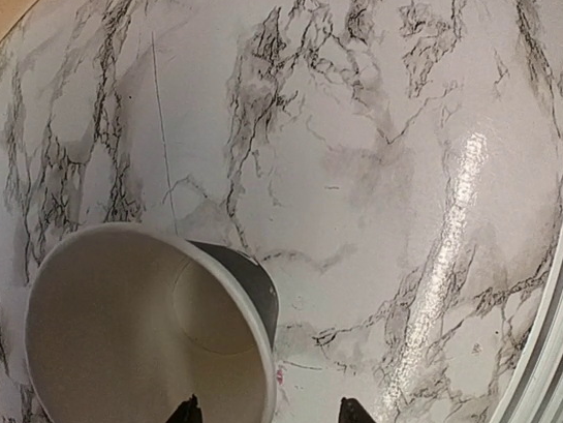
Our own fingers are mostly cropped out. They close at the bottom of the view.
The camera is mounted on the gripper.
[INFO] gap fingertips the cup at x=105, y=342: 7.8 cm
